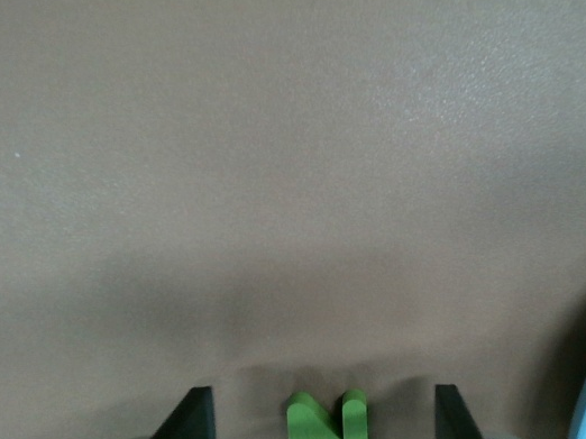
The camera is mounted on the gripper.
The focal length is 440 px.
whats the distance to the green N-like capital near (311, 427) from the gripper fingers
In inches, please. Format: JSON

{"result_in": 0.4}

